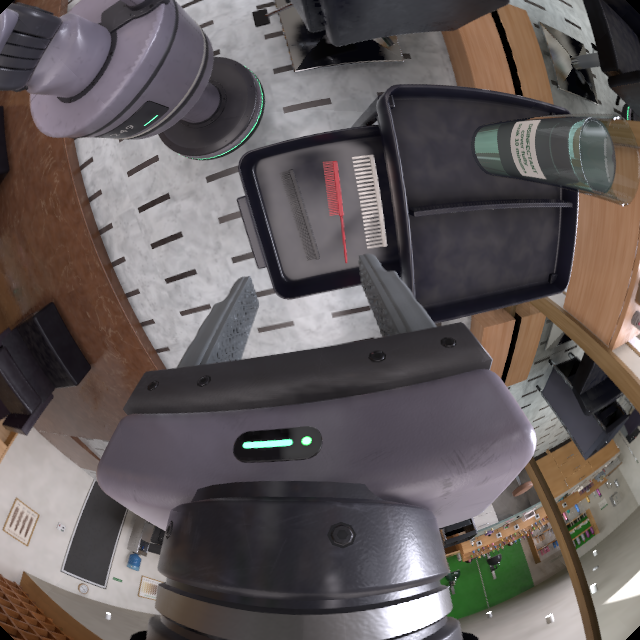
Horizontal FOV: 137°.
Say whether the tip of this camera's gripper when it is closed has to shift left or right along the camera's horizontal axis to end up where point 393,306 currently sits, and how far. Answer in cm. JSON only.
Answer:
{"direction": "right", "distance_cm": 4.1}

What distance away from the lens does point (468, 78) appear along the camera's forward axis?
695mm

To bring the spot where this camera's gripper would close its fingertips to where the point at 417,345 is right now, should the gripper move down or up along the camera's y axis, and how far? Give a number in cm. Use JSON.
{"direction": "down", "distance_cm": 3.4}

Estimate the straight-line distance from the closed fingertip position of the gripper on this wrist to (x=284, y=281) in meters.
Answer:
0.379

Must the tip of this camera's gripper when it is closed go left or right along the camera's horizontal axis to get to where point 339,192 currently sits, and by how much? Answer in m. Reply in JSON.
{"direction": "right", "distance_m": 0.046}

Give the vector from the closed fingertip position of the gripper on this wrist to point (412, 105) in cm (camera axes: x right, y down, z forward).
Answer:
(13.9, -27.4, 9.1)

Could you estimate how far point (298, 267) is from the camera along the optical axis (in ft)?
1.801

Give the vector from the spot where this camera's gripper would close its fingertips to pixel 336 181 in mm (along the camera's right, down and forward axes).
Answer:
(40, -234, 273)

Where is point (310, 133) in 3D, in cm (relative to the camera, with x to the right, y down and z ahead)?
(-4.1, -80.6, 95.9)

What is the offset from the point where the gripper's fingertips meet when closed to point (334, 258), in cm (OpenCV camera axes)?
(3.9, -10.0, 35.8)

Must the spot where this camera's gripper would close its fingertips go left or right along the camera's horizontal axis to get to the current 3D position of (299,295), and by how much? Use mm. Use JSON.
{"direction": "left", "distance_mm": 31}

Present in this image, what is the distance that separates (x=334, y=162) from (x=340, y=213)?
4.00 inches

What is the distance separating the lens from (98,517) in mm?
2698

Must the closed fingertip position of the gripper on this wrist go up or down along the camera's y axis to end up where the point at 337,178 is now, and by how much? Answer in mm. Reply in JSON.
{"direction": "up", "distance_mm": 239}

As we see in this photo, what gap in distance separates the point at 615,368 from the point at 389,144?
1165 millimetres

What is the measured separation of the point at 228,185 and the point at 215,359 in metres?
1.202

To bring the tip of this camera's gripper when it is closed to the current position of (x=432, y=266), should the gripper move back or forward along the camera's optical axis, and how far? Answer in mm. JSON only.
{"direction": "forward", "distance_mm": 219}

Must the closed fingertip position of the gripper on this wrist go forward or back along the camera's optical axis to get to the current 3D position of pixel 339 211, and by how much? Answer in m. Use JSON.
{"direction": "forward", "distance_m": 0.303}

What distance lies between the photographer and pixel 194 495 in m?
0.042

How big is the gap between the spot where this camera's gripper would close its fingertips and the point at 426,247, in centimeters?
28.3
